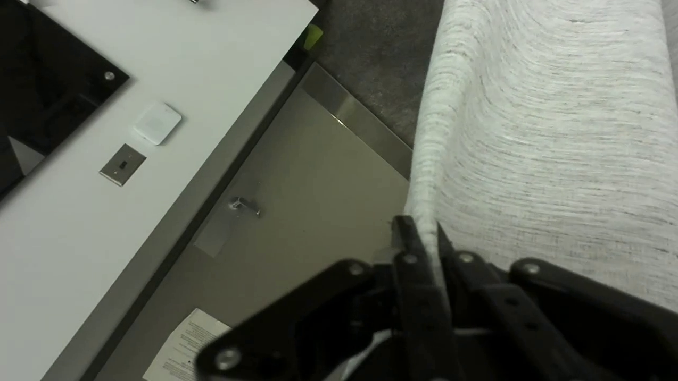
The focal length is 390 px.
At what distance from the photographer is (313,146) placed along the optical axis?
2108 mm

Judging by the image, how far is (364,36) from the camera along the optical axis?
6.523ft

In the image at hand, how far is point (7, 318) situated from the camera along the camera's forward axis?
944 millimetres

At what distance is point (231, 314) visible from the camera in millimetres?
1625

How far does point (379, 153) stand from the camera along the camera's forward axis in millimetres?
2341

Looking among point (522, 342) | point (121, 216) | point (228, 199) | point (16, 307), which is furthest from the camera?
point (228, 199)

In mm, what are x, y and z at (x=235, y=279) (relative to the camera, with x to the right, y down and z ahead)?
(-444, 384, 1677)

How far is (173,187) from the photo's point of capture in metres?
1.241

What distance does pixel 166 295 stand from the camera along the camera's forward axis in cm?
151.9

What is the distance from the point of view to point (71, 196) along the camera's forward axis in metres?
1.084

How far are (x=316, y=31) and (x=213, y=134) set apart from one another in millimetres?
884

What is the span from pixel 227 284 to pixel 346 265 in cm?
165.0

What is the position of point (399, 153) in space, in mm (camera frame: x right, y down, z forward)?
(376, -232, 2429)

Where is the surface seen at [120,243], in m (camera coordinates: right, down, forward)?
(-0.621, 0.152, 1.114)

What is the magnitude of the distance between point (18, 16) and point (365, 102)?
1607 millimetres

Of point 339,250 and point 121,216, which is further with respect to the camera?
point 339,250

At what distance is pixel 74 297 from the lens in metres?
1.022

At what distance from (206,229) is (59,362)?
660 mm

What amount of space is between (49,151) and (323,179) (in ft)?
4.024

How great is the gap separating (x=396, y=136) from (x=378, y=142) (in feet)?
0.509

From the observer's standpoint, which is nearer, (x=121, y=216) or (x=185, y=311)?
(x=121, y=216)

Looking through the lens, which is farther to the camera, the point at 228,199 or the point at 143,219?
the point at 228,199

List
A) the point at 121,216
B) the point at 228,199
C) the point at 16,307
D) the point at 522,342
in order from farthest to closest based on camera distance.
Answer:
the point at 228,199
the point at 121,216
the point at 16,307
the point at 522,342
